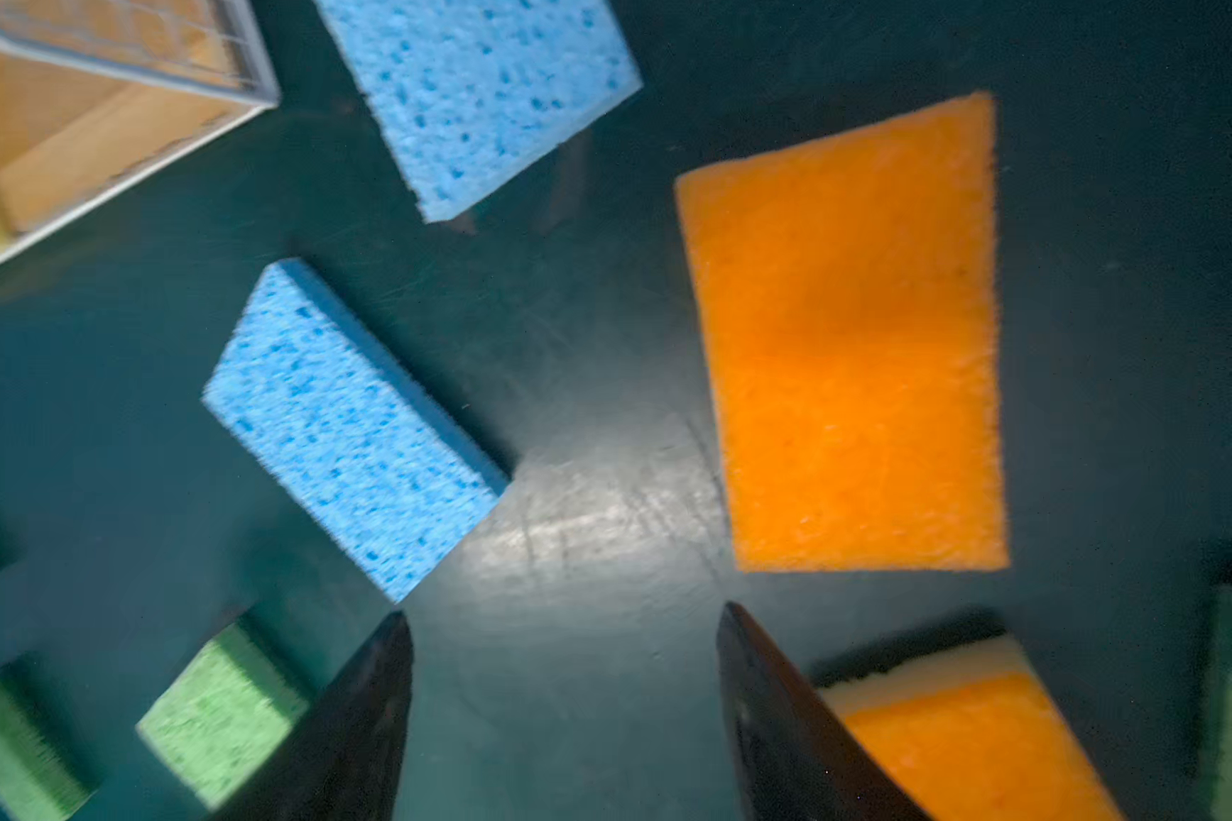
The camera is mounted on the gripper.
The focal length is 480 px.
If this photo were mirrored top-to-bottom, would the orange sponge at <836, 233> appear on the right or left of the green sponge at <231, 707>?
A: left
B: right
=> B
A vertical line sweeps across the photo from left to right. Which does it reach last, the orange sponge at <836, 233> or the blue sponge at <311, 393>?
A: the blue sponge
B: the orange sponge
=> B
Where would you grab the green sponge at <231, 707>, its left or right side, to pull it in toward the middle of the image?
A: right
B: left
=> A
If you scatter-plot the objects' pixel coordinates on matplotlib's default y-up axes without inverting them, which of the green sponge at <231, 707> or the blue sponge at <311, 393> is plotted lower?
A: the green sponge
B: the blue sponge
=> B
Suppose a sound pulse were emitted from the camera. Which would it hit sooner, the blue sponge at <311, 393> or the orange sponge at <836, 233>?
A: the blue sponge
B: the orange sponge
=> B
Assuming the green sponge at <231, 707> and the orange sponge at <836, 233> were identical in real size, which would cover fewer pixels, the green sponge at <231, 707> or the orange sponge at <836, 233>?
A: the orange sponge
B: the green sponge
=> B
